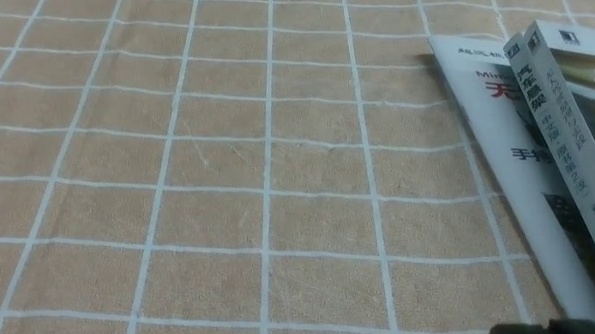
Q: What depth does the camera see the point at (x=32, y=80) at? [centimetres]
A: Around 43.2 centimetres.
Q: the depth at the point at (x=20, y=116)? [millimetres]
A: Estimated at 402 millimetres.
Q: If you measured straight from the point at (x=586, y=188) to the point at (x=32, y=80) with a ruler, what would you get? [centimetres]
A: Close to 29.4 centimetres.
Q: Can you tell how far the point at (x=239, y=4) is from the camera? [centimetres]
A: I'd estimate 51.5 centimetres.
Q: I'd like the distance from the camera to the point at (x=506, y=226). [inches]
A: It's about 13.5 inches away.
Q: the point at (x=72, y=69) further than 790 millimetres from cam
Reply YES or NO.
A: NO
